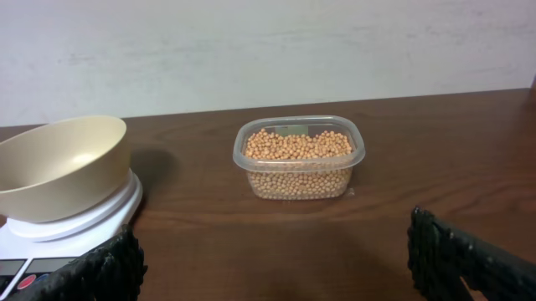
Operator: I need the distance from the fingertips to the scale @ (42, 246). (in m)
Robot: 0.322 m
